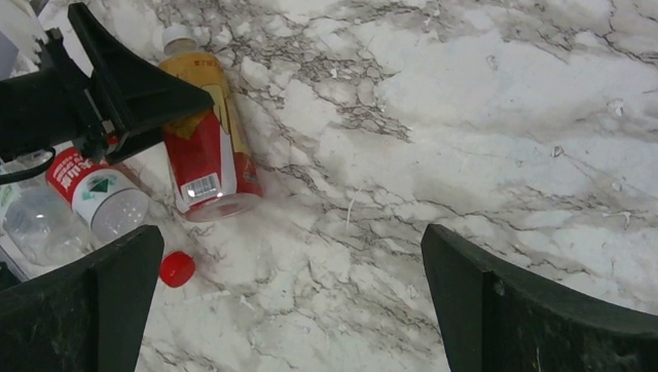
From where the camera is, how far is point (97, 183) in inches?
16.43

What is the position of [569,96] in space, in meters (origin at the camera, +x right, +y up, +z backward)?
(0.165, 0.062, -0.310)

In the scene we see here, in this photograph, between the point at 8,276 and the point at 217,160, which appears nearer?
the point at 217,160

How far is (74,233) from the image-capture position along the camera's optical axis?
501mm

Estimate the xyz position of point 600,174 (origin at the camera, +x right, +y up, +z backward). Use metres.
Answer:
(0.180, 0.008, -0.301)

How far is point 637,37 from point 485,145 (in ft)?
0.379

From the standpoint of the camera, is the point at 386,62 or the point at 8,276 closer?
the point at 386,62

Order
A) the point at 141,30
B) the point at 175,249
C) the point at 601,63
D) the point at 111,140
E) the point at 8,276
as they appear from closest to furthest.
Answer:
1. the point at 601,63
2. the point at 111,140
3. the point at 175,249
4. the point at 141,30
5. the point at 8,276

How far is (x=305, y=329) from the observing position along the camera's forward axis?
38.7 cm

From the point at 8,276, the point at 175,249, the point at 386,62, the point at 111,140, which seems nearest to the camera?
the point at 111,140

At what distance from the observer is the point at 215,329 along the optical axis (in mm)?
427

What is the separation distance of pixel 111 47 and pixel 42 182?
264 millimetres

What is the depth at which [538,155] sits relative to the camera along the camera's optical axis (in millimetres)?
317

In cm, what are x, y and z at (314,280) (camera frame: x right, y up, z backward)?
(-1.3, -8.1, -38.6)

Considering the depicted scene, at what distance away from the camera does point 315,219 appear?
0.387m

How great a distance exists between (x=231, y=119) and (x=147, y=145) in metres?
0.085

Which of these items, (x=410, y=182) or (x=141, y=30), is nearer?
(x=410, y=182)

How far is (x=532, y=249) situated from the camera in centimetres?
31.6

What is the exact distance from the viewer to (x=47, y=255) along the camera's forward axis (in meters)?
0.472

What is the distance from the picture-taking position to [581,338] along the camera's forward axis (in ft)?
0.212

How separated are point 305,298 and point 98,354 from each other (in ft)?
0.962

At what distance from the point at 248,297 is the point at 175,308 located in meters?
0.093

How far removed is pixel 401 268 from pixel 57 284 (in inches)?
11.40
